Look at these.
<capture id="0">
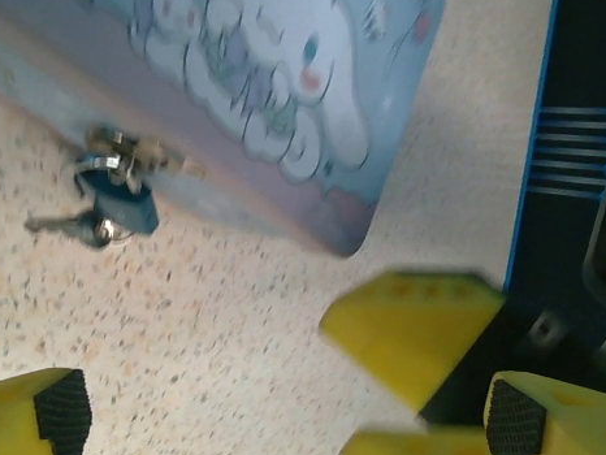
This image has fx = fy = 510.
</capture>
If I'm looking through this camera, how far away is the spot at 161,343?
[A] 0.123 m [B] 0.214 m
B

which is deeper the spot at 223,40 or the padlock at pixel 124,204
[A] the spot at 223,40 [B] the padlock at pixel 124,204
B

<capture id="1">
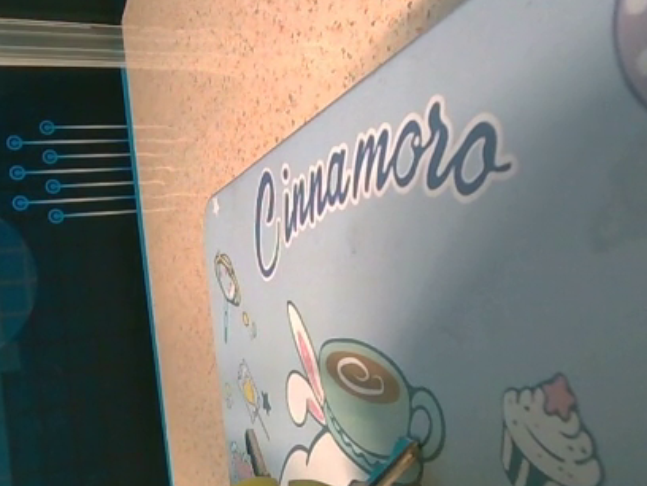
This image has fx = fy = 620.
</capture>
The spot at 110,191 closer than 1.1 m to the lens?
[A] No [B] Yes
B

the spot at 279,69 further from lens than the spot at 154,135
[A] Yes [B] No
B

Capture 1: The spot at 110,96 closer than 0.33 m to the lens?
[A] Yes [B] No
B

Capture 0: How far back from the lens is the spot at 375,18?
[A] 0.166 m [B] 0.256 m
A

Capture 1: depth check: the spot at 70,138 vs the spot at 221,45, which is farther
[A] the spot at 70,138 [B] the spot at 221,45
A

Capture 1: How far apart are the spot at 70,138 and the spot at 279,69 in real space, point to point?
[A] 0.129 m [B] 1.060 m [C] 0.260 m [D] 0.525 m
D

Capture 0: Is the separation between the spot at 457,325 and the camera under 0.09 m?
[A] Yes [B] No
B

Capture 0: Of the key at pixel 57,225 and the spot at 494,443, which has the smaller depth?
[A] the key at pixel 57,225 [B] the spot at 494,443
B

